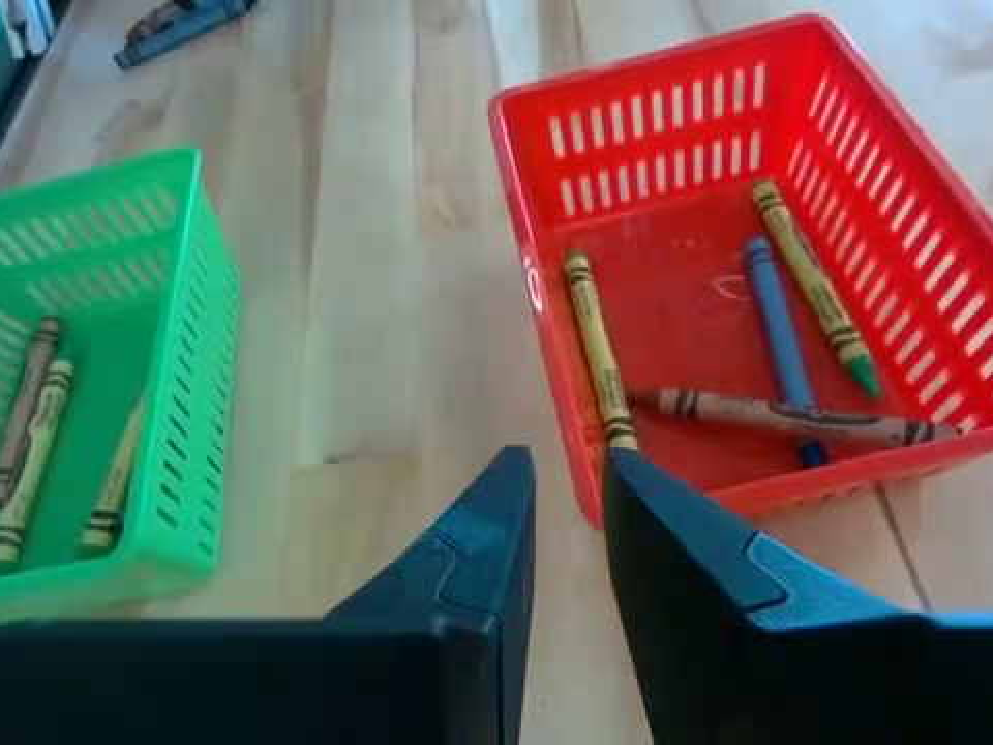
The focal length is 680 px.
The alignment correction needed for the red basket seen at 638,141 in the end effector's frame is 1.2 inches right and 1.9 inches up.
Along the tool axis, the green basket seen at 96,249 sits beyond the tool tip by 6.3 inches.
The forward offset of the red basket seen at 638,141 from the gripper's fingertips along the gripper's pointing direction is 6.0 inches.
Centering the claw on the green basket seen at 96,249 means moving it 6.8 inches left and 0.4 inches up.
The left/right displacement of the thin blue crayon seen at 785,352 relative to the tool tip is 2.9 inches right.
